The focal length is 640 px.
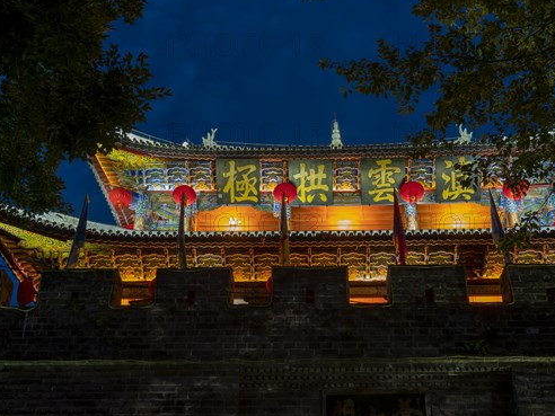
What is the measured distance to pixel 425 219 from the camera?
17410 millimetres

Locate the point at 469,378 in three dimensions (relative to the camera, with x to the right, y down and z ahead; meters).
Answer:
(1.86, 1.65, 6.19)

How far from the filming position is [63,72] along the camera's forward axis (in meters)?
6.55

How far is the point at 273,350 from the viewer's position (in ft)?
21.2

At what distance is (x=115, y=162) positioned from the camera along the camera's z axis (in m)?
16.9

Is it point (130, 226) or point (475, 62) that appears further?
point (130, 226)

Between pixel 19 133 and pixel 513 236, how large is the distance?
235 inches

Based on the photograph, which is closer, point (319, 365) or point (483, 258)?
point (319, 365)

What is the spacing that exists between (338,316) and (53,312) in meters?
2.98

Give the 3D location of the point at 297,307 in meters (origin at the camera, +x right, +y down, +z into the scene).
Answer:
(0.21, 1.04, 6.67)

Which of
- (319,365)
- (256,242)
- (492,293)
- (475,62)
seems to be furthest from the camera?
(256,242)

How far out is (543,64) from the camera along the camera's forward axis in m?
7.45

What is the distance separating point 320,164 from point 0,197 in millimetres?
10299

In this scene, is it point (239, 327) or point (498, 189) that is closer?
point (239, 327)

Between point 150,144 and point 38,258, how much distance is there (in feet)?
13.2

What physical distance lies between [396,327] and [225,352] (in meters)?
1.75

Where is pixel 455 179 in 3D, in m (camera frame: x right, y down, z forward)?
(4.71, -0.75, 16.87)

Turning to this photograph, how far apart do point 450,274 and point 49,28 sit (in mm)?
4735

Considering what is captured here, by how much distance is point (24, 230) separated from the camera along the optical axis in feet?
46.0

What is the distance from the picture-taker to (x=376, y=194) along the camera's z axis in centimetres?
1691

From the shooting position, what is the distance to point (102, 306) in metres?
6.73

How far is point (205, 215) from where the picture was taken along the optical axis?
17.4 m

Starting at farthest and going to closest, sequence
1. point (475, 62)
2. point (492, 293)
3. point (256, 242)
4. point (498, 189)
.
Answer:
point (498, 189) → point (256, 242) → point (492, 293) → point (475, 62)
